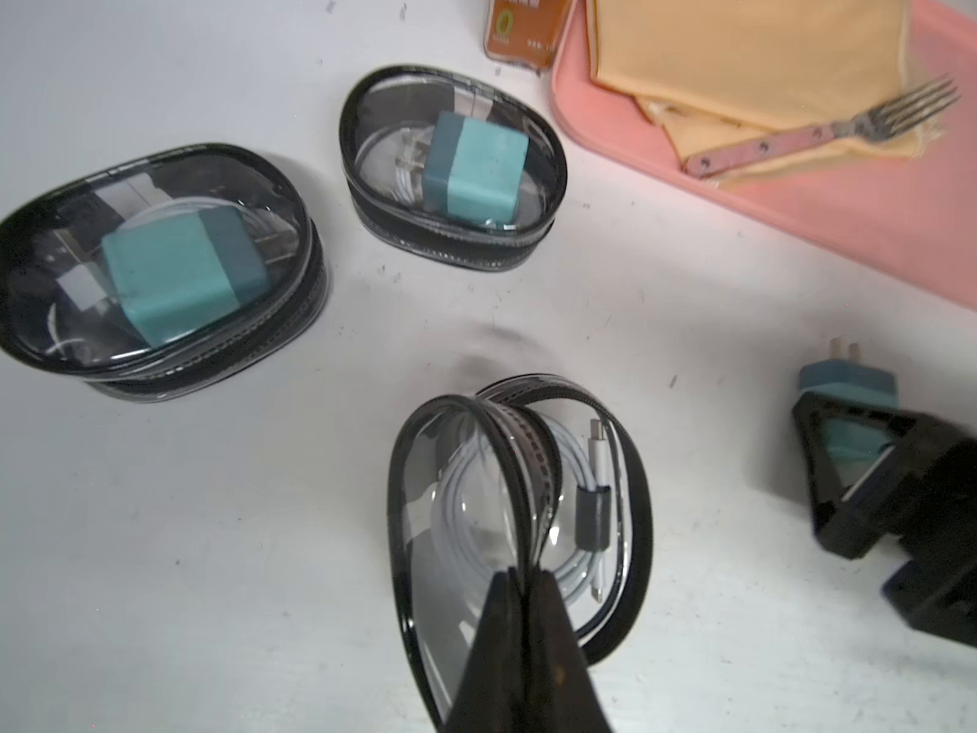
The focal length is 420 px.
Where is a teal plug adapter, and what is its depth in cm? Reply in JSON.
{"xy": [475, 163], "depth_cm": 19.2}
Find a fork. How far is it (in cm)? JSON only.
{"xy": [915, 106], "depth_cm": 30.1}
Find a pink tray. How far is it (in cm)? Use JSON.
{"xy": [940, 219], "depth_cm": 30.1}
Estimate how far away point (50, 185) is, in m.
0.18
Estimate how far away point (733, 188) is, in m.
0.26
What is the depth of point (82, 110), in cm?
19.2
